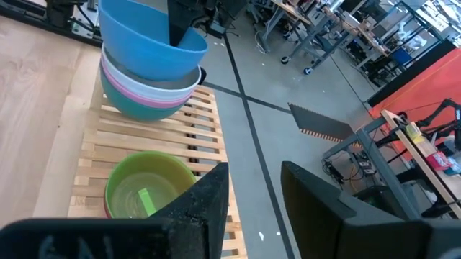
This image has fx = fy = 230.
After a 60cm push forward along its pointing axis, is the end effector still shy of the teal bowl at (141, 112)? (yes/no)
no
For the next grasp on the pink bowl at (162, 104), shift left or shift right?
left
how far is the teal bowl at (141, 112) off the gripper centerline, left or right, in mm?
148mm left
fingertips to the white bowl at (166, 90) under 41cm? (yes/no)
yes
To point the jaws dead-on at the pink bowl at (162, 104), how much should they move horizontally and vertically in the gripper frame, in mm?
113mm left and 27mm down
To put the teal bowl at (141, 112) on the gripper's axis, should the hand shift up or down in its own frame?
down
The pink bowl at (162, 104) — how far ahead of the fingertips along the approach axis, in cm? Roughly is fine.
approximately 24cm
